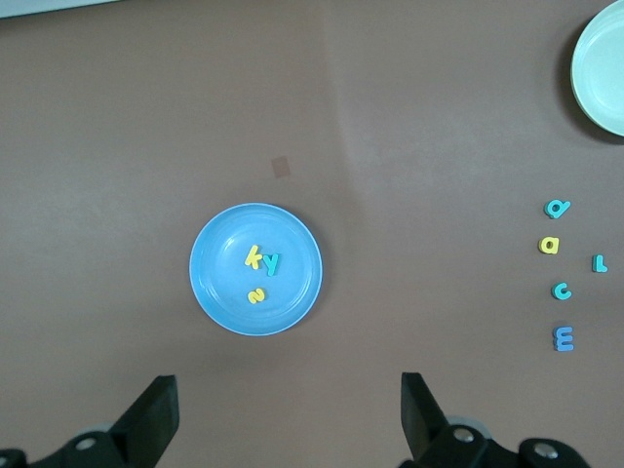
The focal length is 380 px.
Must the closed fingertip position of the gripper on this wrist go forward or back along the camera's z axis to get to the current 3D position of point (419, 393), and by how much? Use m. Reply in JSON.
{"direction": "back", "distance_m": 0.035}

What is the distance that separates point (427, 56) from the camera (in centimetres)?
55.6

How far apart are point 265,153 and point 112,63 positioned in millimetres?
274

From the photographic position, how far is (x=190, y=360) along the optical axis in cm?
59.5

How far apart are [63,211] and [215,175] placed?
0.822 feet

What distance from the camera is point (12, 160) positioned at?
589 mm

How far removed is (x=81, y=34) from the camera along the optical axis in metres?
0.574

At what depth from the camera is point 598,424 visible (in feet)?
1.884

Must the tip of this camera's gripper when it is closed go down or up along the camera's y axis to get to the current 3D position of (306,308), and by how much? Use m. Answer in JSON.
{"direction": "down", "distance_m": 0.042}

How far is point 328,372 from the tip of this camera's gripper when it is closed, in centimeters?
44.9

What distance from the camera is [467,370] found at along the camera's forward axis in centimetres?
57.8

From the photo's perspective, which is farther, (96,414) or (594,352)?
(96,414)

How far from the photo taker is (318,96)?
565mm

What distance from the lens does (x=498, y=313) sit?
0.572 metres

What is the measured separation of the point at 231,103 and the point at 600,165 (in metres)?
0.557

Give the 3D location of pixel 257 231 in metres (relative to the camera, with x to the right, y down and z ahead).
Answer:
(-0.087, -0.010, 0.573)

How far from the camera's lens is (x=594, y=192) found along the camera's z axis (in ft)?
1.827

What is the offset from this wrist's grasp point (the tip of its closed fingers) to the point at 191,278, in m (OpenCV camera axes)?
(-0.173, -0.003, 0.396)

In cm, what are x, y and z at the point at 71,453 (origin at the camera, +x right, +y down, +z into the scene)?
(-6.4, 5.7, 9.9)

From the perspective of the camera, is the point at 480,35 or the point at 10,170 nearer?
the point at 480,35

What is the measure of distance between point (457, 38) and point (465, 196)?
0.233 metres

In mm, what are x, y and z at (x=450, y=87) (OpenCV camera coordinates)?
(201, -224, 557)

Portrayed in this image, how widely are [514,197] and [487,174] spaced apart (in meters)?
0.054

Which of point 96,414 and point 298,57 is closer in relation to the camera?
point 298,57

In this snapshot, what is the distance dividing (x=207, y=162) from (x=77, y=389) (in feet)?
1.388
